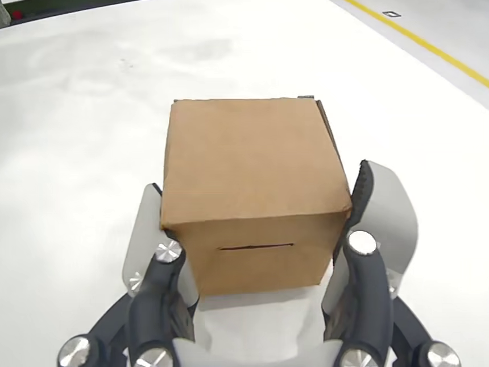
What's the real length of the carton at <252, 177>, longest dimension? Use a full sentence. The longest side of the carton at <252, 177> is approximately 104 millimetres.
Find the true width of the carton at <252, 177>. Use a full sentence. To grasp the carton at <252, 177>, the gripper must open about 73 millimetres.
